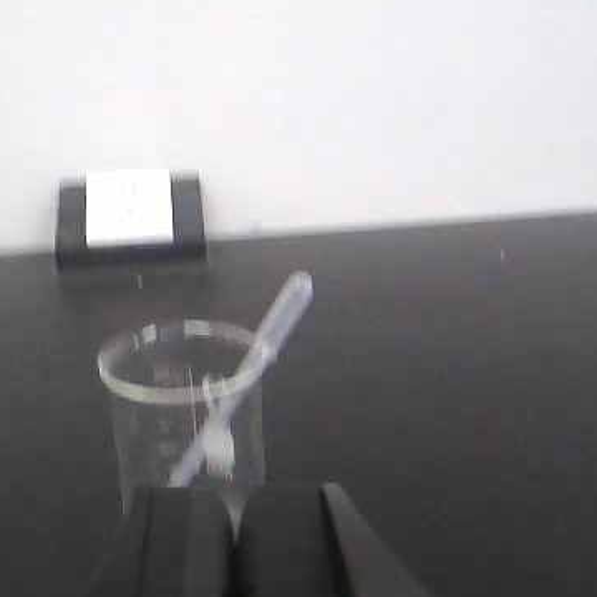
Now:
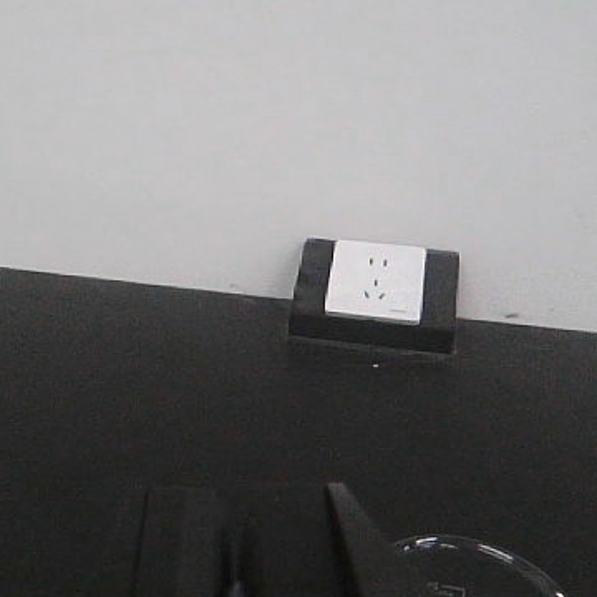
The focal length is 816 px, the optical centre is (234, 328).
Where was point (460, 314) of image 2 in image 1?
[207, 227]
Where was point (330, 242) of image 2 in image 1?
[81, 179]
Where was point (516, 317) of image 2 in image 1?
[257, 223]
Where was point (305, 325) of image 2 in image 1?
[72, 261]
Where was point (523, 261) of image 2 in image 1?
[254, 174]
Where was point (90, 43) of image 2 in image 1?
out of view
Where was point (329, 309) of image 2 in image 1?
[90, 243]
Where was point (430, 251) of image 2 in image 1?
[173, 173]
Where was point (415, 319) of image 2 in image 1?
[168, 238]
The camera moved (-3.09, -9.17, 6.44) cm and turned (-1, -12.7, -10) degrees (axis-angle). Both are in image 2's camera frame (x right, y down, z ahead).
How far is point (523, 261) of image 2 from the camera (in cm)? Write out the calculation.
Match in image 1: (254, 174)
Lens distortion: small
Without the rotation = (254, 174) rotated by (1, 12.7, 10) degrees = (468, 176)
Parallax in y = 176 - 261 = -85 px
Pixels from centre = 176 - 328 = -152 px
Depth = (focal length * move down - pixels from centre * move ahead) / parallax = (816 * (-9.17) - (-152) * 6.44) / (-85) = (-7482.72 - (-978.88)) / (-85) = -6503.84 / (-85) = 76.5 cm
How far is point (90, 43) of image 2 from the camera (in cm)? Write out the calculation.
Match in image 1: out of view, so can't triangulate
Estimated depth: about 77.0 cm
